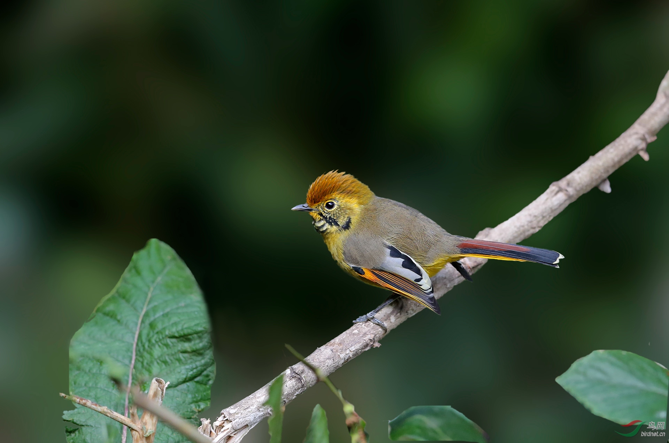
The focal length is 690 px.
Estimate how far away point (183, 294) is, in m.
0.188
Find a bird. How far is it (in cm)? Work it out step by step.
Location: (395, 241)
Edges: (293, 209), (558, 267)
Size in the image = √((558 - 293)² + (267 - 209)²) = 271 px
Physical size ≈ 13.0 cm
Depth = focal length · physical size / size in the image = 690 · 13.0 / 271 = 33.1 cm
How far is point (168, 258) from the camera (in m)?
0.190
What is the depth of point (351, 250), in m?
0.329
